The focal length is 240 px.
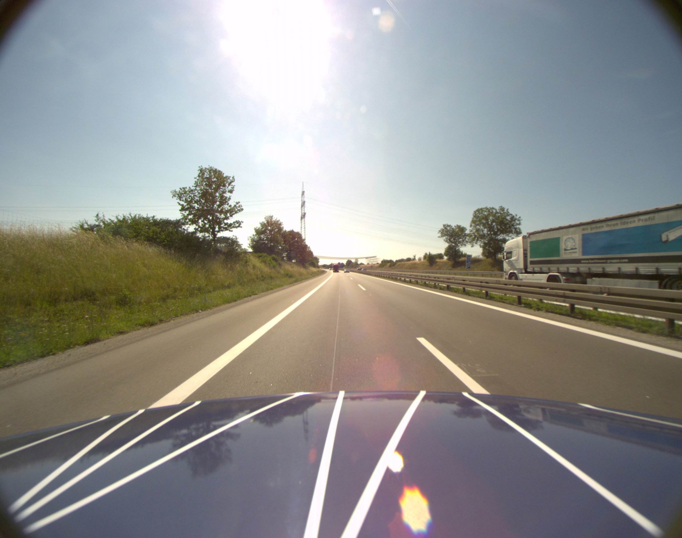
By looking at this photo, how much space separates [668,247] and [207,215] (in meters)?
30.3

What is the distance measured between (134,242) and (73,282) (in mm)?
9872

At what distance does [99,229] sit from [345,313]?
15.7 metres

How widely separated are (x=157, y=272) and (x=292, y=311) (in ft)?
28.6

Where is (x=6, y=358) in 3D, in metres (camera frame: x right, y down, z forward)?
(-6.49, 1.67, 4.63)

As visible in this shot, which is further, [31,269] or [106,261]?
[106,261]

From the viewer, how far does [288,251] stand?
234 feet

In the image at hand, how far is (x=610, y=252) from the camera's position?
12.0m

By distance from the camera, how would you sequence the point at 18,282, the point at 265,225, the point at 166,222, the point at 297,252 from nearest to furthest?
the point at 18,282, the point at 166,222, the point at 265,225, the point at 297,252

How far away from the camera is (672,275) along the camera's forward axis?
9826mm

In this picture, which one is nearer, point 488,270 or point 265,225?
point 488,270

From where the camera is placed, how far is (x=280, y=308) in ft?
34.9

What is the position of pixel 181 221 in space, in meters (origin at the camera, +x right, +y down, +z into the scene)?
(-14.46, -4.51, 21.55)

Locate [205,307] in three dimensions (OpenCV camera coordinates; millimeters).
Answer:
(-6223, 1622, 10913)

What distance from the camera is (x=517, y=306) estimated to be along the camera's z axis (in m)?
8.81

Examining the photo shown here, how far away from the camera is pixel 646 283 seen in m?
10.7

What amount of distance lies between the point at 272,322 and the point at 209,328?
1834 millimetres

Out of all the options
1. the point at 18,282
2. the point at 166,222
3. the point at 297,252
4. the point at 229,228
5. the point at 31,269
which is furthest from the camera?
the point at 297,252

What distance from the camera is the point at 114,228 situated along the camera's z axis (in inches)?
622

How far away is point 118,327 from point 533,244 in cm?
2278

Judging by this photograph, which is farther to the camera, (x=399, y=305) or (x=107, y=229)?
(x=107, y=229)

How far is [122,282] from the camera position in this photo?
10.3m

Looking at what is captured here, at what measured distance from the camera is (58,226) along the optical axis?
42.8ft
